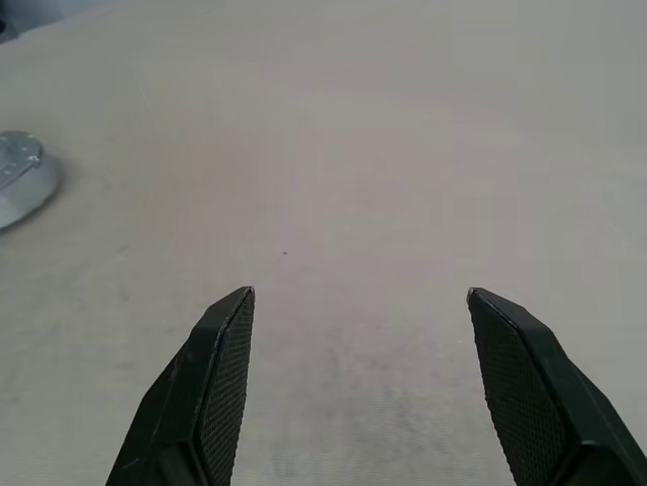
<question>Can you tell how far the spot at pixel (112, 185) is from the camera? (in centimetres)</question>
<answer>30.6</answer>
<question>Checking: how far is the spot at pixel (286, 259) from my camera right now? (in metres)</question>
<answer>0.237</answer>
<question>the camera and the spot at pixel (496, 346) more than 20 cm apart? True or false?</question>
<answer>False.</answer>
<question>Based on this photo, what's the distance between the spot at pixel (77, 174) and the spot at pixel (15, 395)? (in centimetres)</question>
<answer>18.7</answer>
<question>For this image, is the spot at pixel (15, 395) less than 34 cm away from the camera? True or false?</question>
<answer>True.</answer>
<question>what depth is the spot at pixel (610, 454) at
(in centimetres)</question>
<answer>5.9</answer>
